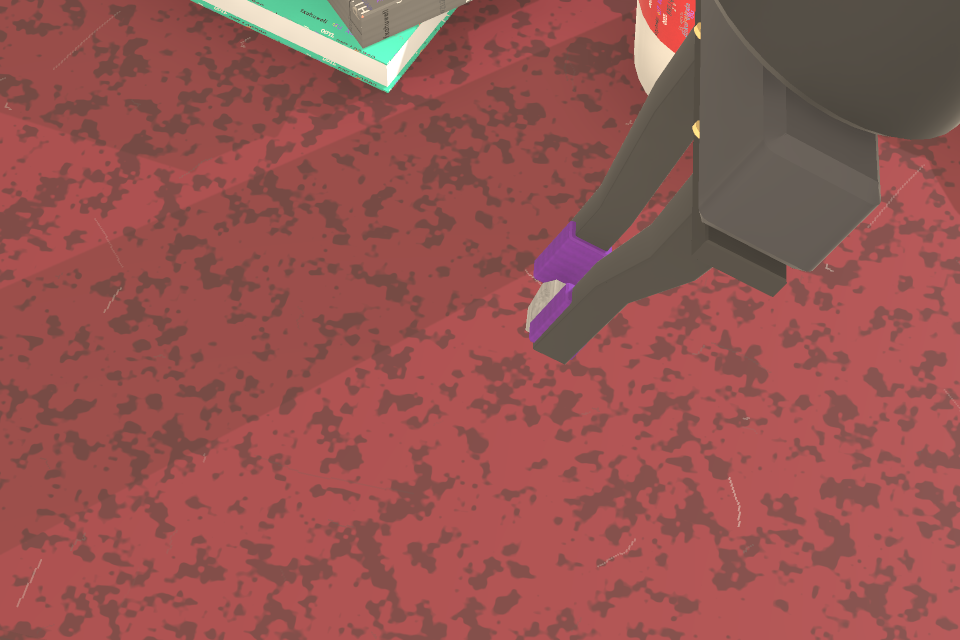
Report the depth value at pixel column 203, row 612. Use centimeters. Tell me briefly. Answer: 105.4 cm from the camera.
what's the real distance pixel column 37, row 266 to pixel column 673, row 13
Use centimeters. Tell me briefly. Answer: Approximately 26.9 cm.
Can you tell me which is farther away, pixel column 825, row 622 or pixel column 744, row 113? Tell me briefly. Answer: Pixel column 825, row 622, I'd say.
I want to know how far pixel column 346, row 38 is from the camera. Use centimeters. Tell me briefly. Answer: About 118.7 cm.
Tell me how far into the scene pixel column 37, row 266 sits, measured from the camera. Use centimeters. Tell me briefly. Answer: 114.4 cm or so.
